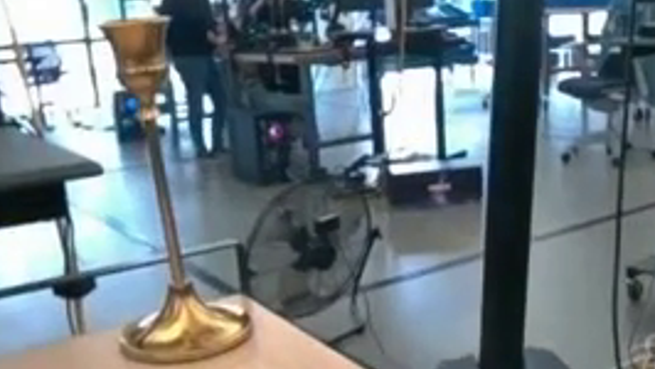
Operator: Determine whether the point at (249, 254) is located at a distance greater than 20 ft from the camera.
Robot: Nope.
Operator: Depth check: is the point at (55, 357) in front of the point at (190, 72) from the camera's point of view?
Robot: Yep.
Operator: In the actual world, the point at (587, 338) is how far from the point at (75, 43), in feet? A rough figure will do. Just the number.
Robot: 13
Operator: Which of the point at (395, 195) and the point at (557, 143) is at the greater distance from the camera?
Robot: point at (557, 143)
